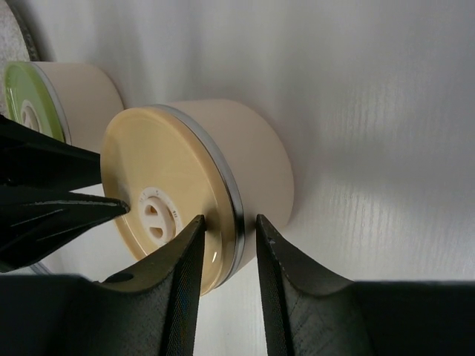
Suppose a coordinate system puts the green lid located at <28, 99> at a higher x than the tan lid located at <157, 167>. Toward which image side, right or left, does x increase? -> Left.
Which half of the photo would you search to find the green lid located at <28, 99>, right or left? -> Left.
Making a collage where they overlap and the real depth order is kept, which of the green lid located at <28, 99> or the tan lid located at <157, 167> goes in front? -> The tan lid.
